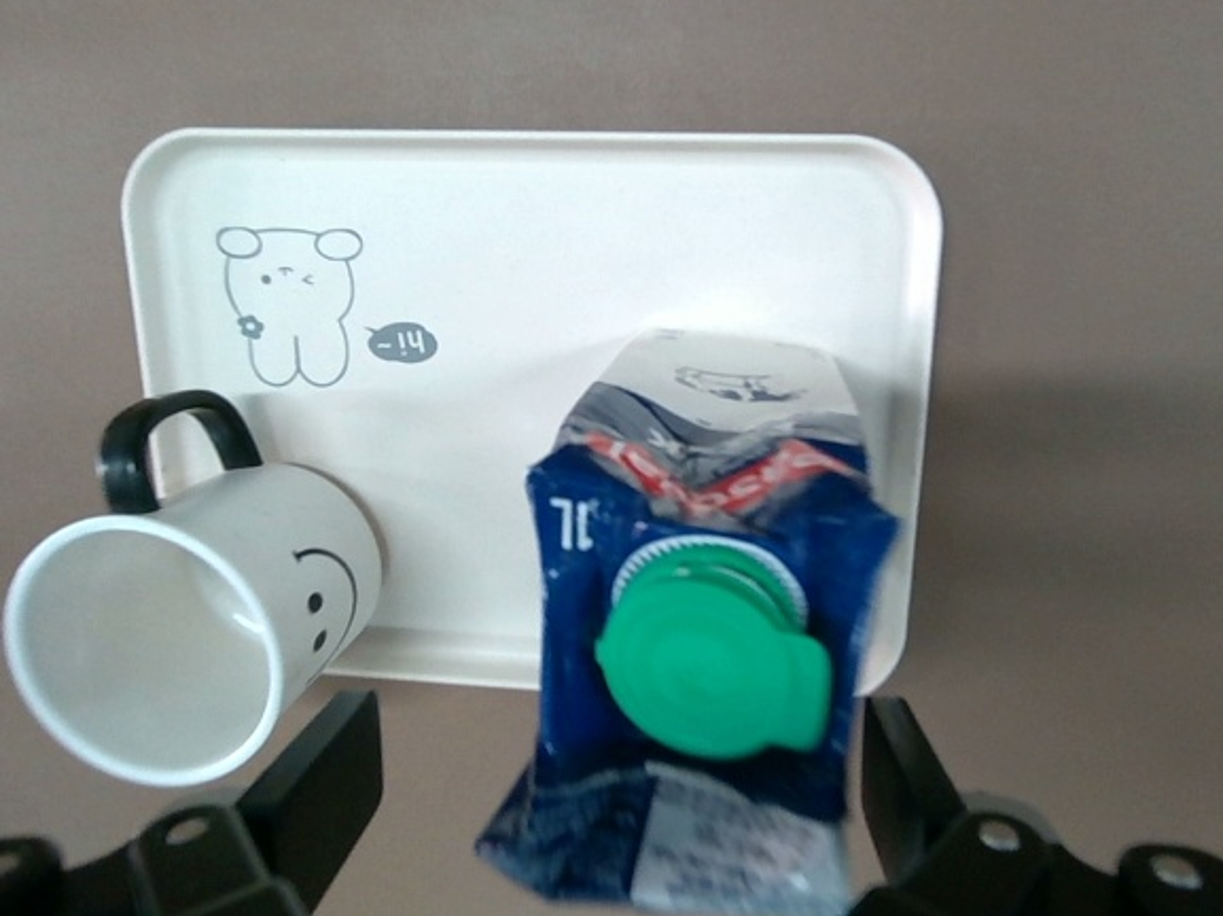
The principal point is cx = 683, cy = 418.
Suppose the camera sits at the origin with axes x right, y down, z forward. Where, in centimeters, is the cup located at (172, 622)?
[-19.8, 7.9, 31.5]
